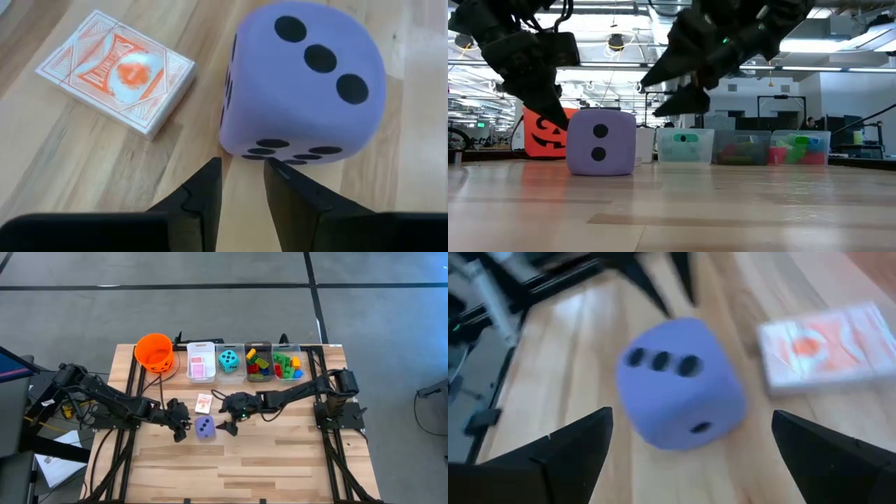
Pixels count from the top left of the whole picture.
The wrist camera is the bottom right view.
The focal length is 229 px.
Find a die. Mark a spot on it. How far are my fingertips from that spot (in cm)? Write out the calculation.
Where the fingertips would meet: pixel (694, 418), depth ≈ 10.9 cm
Die: pixel (678, 388), depth ≈ 14.2 cm
Ahead = object depth − fingertip depth = 14.2 − 10.9 = 3.3 cm
Right of the fingertips ≈ -0.6 cm
Down from the fingertips ≈ -1.2 cm
Distance = √(ahead² + right² + down²) = √(3.3² + (-0.6)² + (-1.2)²) = 3.6 cm
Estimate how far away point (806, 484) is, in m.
0.084
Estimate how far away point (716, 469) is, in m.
0.186
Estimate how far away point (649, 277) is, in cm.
18.2
